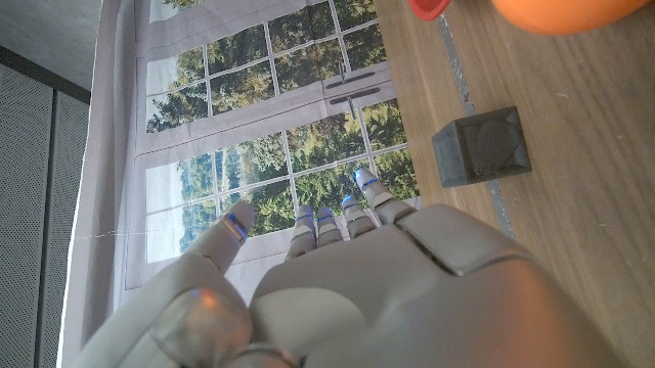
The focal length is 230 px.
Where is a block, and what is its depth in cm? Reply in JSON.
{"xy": [481, 148], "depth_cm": 20.2}
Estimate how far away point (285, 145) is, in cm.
59.3
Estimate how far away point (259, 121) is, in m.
0.621
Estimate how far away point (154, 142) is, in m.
0.656
